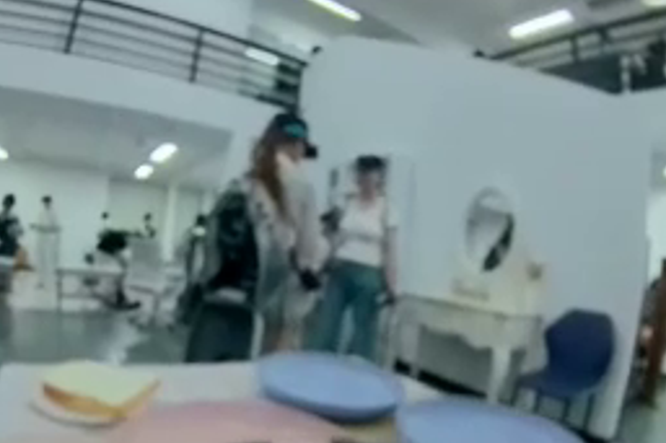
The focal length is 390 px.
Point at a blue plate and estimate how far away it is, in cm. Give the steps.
Pixel: (330, 387)
Edge pixels: (261, 378), (402, 397)
Span in the image = √((402 − 261)² + (397 − 378)²) = 142 px
True span ≈ 23.2 cm
Depth = focal length × true span / span in the image = 390 × 23.2 / 142 = 63.7 cm
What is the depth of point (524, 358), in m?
2.256
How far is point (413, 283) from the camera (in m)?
3.183
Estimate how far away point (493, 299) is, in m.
2.443
